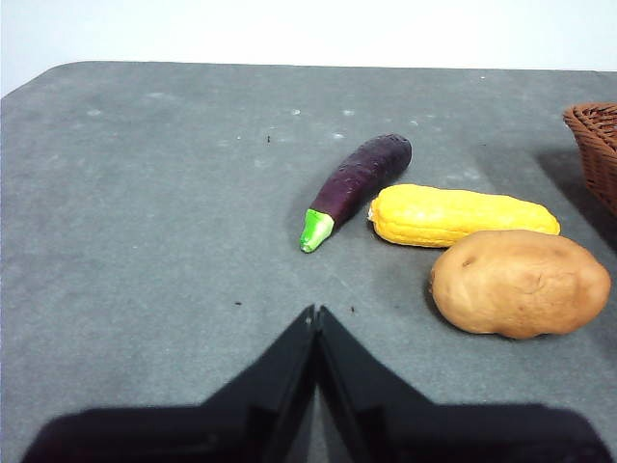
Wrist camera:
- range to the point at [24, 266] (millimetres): 300
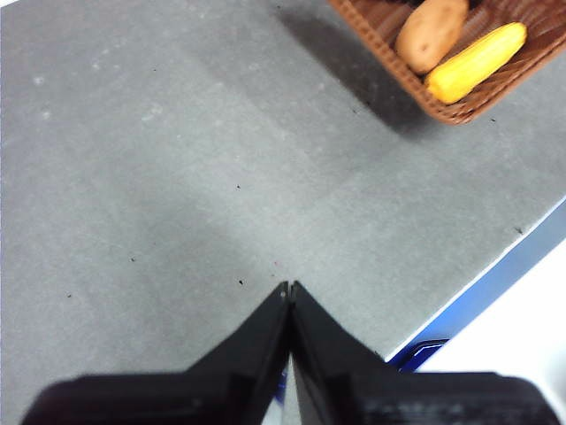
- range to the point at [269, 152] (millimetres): 508
